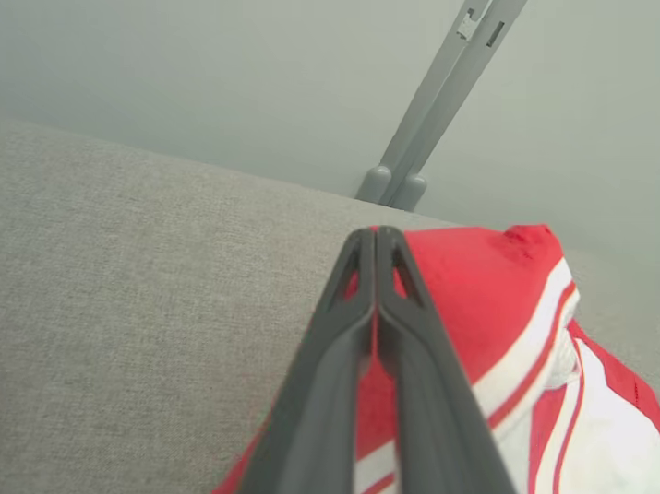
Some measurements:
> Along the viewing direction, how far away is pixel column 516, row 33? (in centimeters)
57.0 centimeters.
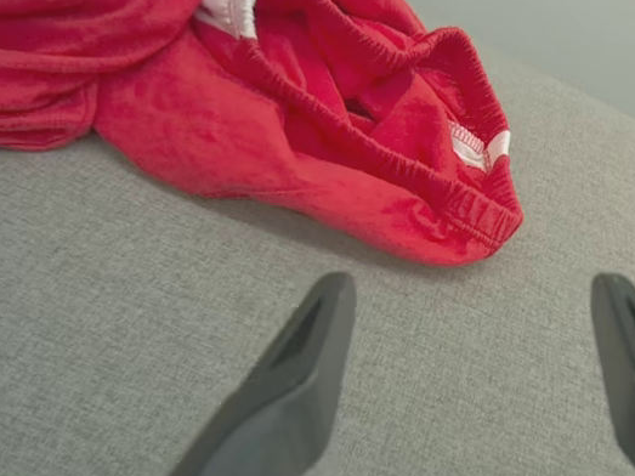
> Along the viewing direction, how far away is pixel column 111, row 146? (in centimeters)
26.8 centimeters.
